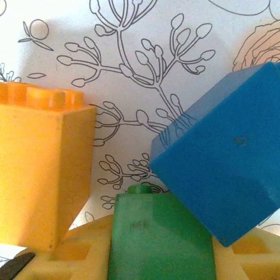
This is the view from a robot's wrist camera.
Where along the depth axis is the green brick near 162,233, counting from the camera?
roughly 2.7 inches
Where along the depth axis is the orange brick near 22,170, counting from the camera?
roughly 2.3 inches
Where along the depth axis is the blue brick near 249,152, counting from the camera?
roughly 2.1 inches
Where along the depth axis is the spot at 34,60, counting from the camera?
roughly 3.3 inches
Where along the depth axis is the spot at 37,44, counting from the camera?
roughly 3.3 inches
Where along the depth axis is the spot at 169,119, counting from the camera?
roughly 3.4 inches
